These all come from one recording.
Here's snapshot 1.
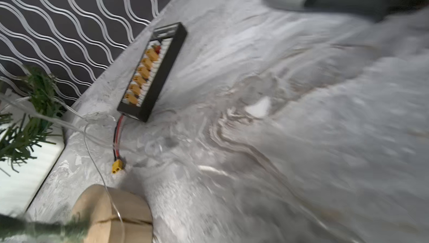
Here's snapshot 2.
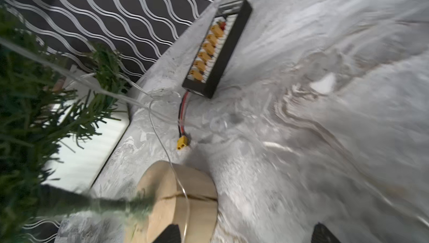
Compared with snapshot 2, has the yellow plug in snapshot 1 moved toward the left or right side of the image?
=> left
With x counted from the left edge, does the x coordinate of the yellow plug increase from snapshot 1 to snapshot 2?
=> yes
